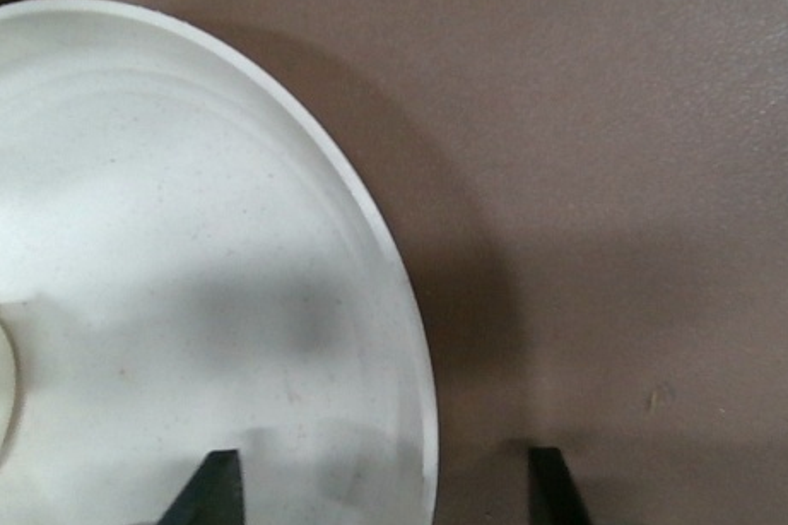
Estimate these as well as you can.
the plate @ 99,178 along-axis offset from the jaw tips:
1.2 inches
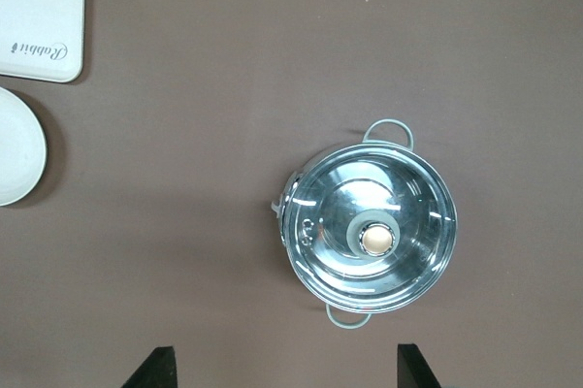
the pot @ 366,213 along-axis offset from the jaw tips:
13.0 inches
